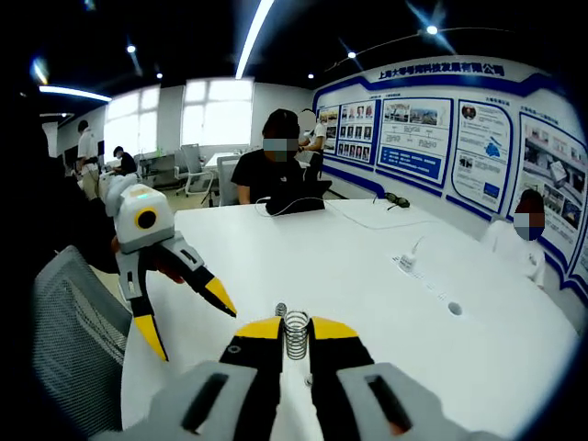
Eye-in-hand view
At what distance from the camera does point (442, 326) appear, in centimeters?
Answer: 24.6 cm
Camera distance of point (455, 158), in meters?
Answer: 1.435 m
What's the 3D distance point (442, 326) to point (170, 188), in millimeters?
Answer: 4925 mm
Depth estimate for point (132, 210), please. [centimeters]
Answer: 13.7 cm
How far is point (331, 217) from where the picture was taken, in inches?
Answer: 27.1 in
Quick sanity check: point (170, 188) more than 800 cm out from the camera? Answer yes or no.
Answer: no
